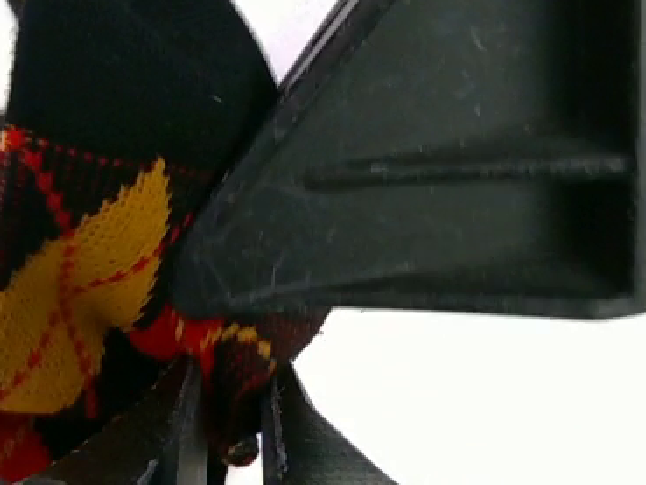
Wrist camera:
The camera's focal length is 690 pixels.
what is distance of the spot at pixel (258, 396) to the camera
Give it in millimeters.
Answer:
131 millimeters
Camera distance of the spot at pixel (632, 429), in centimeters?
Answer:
28.9 centimeters
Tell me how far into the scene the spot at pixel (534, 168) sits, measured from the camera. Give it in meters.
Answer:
0.100 meters
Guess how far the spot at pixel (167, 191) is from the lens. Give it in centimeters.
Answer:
10.7 centimeters
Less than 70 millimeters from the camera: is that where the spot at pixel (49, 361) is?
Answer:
No
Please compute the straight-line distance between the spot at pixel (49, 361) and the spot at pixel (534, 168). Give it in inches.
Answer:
3.1 inches
